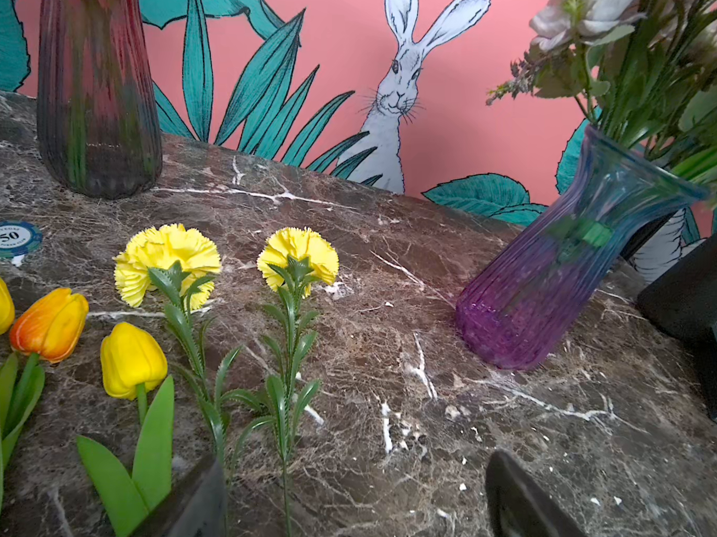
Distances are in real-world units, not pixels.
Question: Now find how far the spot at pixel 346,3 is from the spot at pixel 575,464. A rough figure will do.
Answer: approximately 552 millimeters

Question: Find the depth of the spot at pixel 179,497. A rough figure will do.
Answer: approximately 76 millimeters

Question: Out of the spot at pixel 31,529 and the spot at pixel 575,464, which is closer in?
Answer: the spot at pixel 31,529

